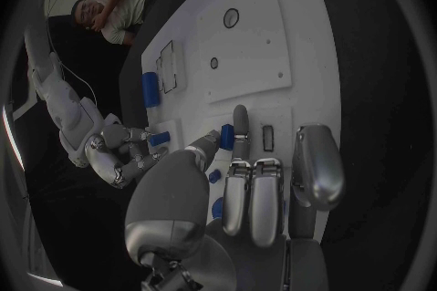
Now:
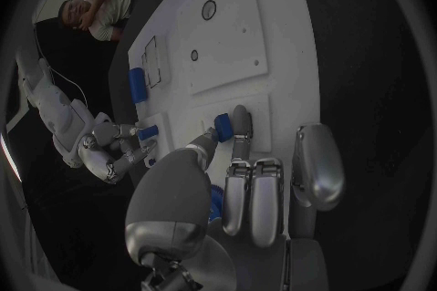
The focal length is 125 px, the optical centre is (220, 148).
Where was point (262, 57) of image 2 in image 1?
[286, 70]
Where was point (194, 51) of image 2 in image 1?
[214, 59]
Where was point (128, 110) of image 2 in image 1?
[138, 115]
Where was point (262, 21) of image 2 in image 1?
[285, 33]
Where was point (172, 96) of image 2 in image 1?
[187, 103]
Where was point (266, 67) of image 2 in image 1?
[290, 79]
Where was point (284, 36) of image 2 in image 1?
[307, 49]
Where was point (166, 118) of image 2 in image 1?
[179, 125]
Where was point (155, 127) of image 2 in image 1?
[167, 133]
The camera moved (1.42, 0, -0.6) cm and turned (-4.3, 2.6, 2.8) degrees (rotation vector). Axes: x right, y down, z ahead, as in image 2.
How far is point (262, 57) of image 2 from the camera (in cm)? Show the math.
In image 1: (286, 70)
Lens distortion: too large to triangulate
Estimated depth ~ 10.2 cm
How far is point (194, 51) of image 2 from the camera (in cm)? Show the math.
In image 1: (214, 59)
Lens distortion: too large to triangulate
Estimated depth ~ 13.8 cm
